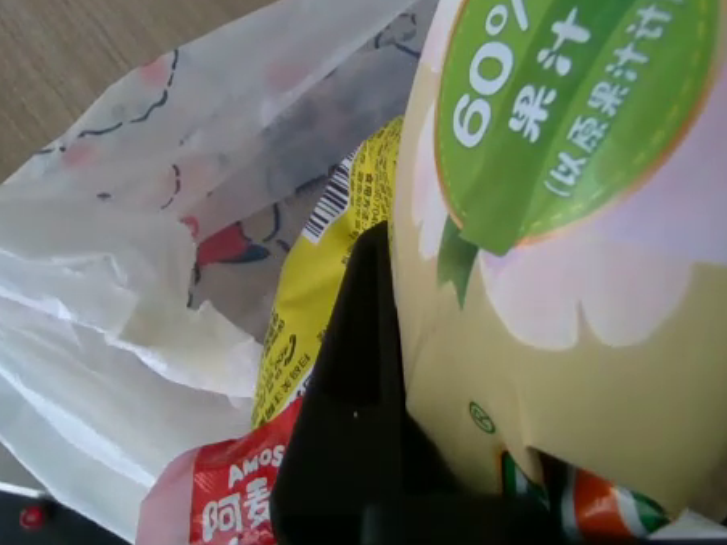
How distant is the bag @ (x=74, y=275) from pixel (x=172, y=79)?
~87 mm

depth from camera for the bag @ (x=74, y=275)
I'd say 147 mm.

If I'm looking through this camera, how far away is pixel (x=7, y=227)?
It's roughly 145 mm from the lens.

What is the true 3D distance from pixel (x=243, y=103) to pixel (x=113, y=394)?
About 112 mm apart.

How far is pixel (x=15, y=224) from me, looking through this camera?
Depth: 147 mm.

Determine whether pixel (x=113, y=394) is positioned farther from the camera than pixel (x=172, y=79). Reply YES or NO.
NO.

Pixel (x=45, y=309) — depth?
144 mm from the camera.

